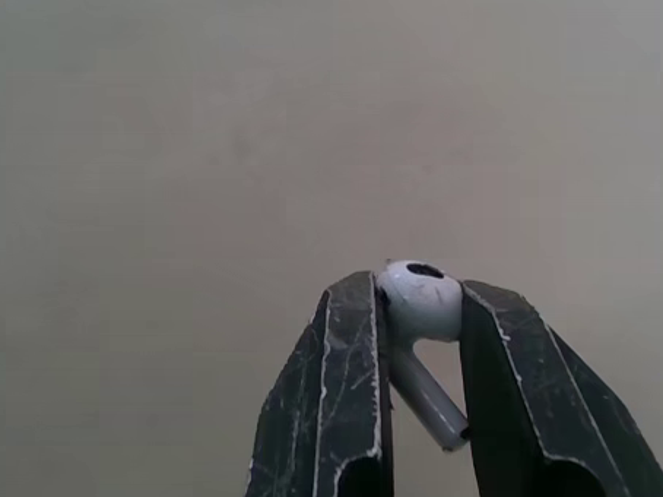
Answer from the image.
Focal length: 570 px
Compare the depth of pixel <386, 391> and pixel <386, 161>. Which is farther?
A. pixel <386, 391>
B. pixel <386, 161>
B. pixel <386, 161>
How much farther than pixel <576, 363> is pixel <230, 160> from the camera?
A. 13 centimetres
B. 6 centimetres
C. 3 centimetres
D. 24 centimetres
B. 6 centimetres
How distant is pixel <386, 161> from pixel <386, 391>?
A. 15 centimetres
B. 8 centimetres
B. 8 centimetres
